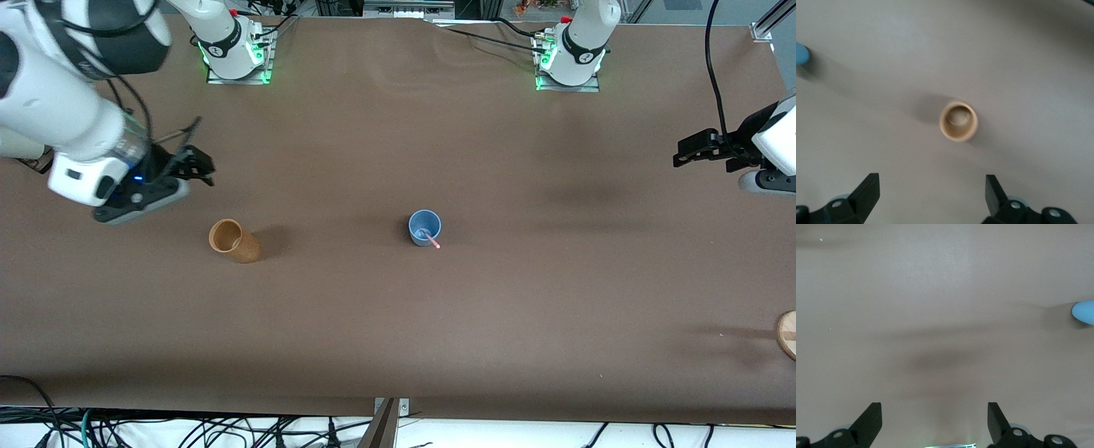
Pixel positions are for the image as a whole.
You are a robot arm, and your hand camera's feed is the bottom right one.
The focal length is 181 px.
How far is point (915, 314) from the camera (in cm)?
55.2
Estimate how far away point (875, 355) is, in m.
0.584
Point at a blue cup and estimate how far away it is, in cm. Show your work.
Position in the image: (1084, 312)
Edge pixels: (1082, 301), (1082, 322)
Apparent span = 322 − 301 = 21 px
True span ≈ 6.2 cm
Depth = focal length × true span ÷ apparent span = 181 × 6.2 ÷ 21 = 53.4 cm
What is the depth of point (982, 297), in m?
0.547
